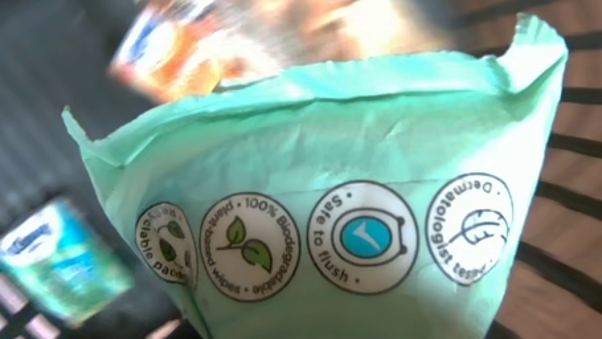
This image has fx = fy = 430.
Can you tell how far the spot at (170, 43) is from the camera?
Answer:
10.2 inches
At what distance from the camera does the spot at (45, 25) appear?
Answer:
10.9 inches
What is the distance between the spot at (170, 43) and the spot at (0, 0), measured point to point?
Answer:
4.1 inches
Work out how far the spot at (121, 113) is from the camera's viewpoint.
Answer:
11.6 inches
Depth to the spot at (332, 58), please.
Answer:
10.7 inches
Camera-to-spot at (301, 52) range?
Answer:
10.6 inches
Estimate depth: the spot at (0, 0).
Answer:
10.3 inches
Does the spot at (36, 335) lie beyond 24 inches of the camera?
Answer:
Nope
